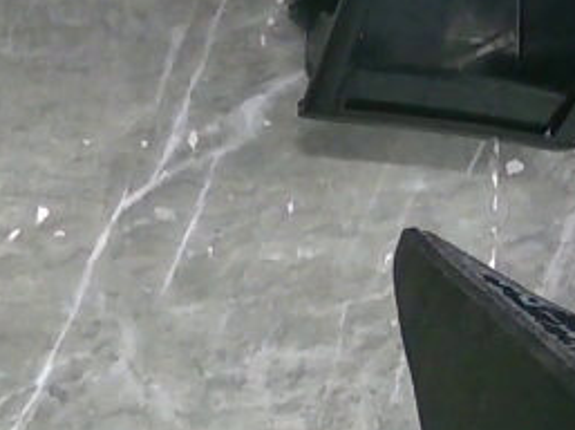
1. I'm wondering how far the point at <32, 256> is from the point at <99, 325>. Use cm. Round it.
4 cm
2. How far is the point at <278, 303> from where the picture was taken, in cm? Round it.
36 cm
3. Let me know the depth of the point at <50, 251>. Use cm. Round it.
33 cm
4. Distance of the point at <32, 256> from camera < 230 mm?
no
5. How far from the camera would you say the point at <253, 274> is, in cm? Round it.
36 cm
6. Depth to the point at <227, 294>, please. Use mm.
354 mm
